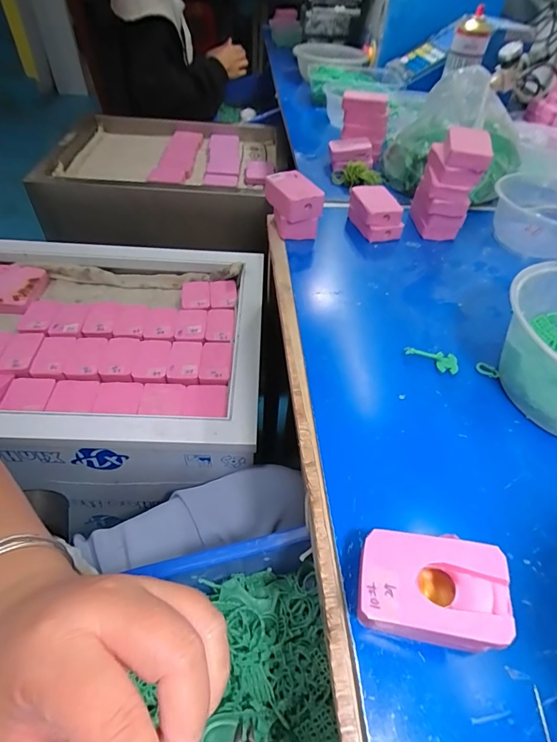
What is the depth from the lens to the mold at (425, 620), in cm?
21.6
